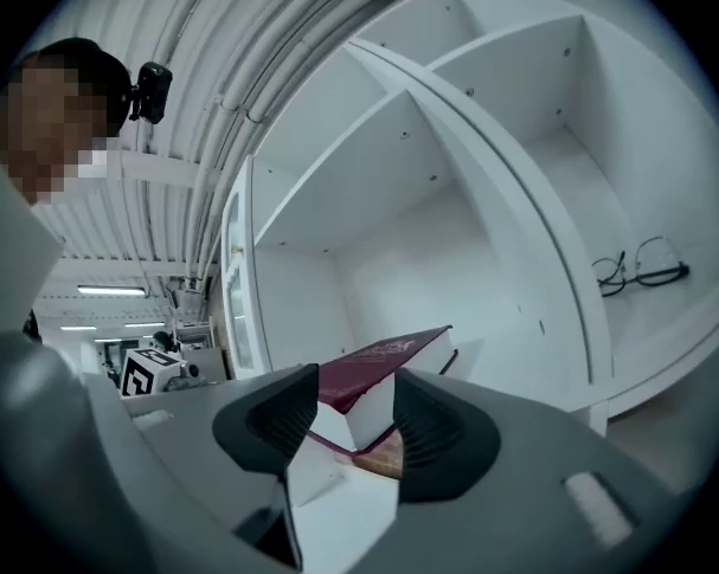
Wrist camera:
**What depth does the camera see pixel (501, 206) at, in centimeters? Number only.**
11.0

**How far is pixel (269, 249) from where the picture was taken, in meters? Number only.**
0.377

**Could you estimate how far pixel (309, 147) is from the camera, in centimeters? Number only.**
44.0

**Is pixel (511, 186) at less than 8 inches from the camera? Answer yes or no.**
Yes

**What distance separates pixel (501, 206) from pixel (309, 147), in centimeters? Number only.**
54.8

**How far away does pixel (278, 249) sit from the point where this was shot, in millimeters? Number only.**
391

